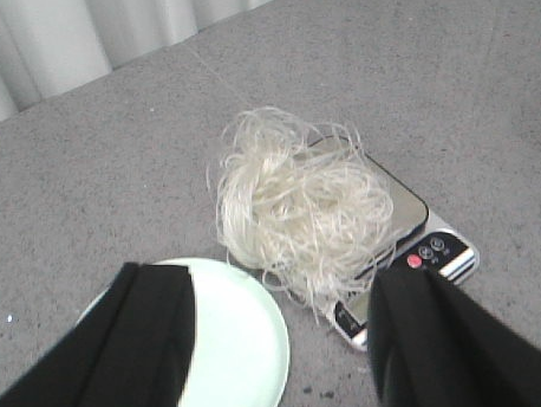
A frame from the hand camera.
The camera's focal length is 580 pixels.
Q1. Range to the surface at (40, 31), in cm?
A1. 67.1

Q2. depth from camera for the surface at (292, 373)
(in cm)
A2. 47.7

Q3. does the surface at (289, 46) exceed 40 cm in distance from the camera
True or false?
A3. true

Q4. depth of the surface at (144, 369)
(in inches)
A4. 3.4

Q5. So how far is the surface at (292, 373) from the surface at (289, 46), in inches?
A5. 17.5

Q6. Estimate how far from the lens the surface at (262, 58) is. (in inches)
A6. 29.4

